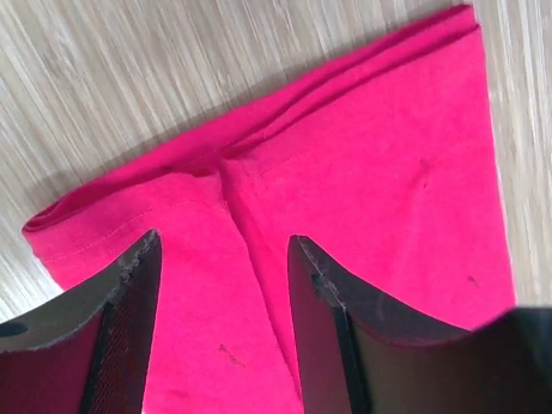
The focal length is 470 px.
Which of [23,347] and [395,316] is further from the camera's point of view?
[395,316]

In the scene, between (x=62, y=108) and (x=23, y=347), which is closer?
(x=23, y=347)

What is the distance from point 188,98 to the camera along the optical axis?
201 mm

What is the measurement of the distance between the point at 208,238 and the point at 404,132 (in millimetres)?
109

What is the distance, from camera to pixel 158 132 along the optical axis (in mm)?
203

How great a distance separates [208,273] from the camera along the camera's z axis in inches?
9.29

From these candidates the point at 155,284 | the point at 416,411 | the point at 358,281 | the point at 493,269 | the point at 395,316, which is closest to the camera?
the point at 416,411

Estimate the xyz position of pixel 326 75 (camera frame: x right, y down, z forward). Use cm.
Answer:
(2.3, -6.0, 21.4)

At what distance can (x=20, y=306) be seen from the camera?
0.709ft

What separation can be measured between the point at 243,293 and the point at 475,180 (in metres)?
0.14

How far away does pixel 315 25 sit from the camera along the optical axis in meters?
0.20

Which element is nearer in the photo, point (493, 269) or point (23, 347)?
point (23, 347)

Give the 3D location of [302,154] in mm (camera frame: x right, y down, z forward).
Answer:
(12, -25, 223)

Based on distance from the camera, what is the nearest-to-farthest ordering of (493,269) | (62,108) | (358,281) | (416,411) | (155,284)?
(416,411) < (358,281) < (155,284) < (62,108) < (493,269)

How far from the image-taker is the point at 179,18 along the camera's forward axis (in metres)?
0.19

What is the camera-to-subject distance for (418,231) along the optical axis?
262 mm

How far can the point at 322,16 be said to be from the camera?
8.04 inches

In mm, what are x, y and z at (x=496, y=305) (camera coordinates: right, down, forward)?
(136, 61, 305)

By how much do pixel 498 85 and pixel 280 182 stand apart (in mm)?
123

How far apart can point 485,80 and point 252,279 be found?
15.2cm

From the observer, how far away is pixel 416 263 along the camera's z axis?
0.889 feet

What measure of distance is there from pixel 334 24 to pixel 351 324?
0.16 meters

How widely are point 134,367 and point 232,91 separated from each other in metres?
0.13
